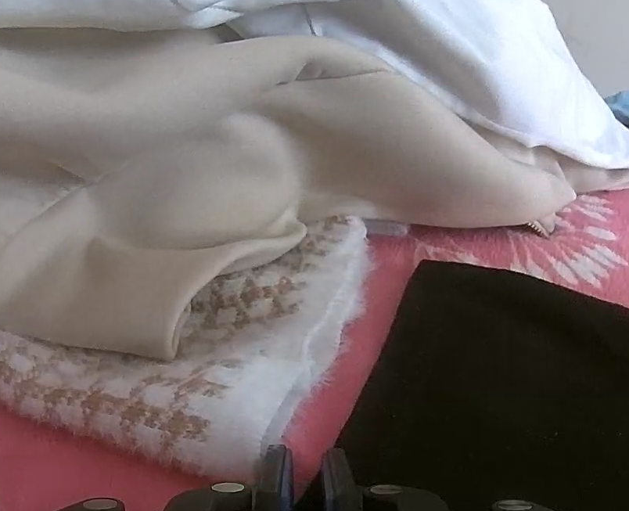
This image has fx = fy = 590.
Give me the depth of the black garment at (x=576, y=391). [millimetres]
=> 190
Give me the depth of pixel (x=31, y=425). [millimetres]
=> 175
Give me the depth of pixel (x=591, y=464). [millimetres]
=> 162
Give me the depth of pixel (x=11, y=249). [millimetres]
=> 207
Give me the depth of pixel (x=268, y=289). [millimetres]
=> 221
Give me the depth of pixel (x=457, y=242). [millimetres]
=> 289
